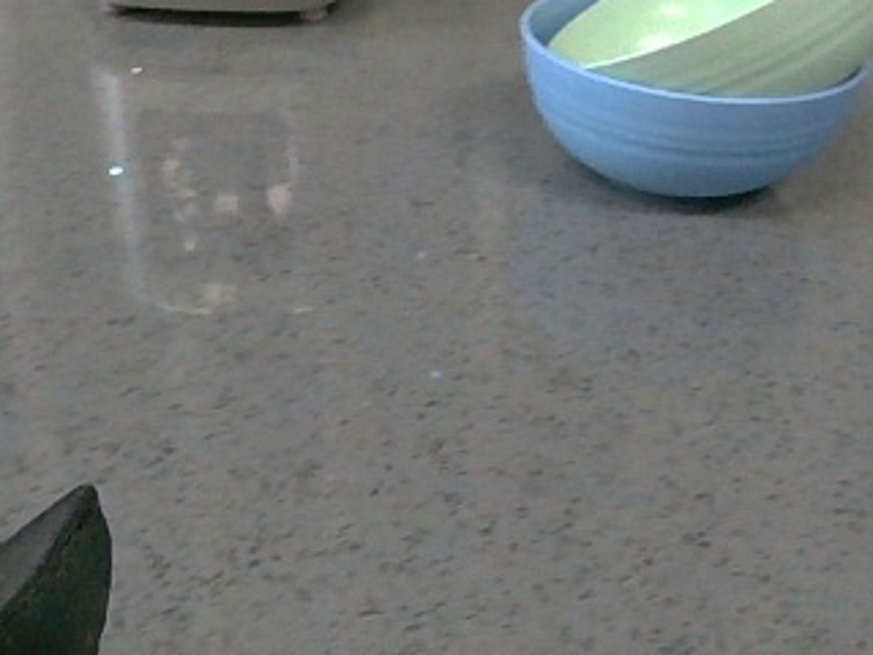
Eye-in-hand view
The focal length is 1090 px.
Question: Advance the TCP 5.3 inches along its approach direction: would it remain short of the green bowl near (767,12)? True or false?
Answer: True.

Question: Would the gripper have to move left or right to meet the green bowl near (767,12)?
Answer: Right.

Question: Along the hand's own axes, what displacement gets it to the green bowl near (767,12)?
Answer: Right: 4.1 inches, down: 1.3 inches, forward: 11.7 inches.

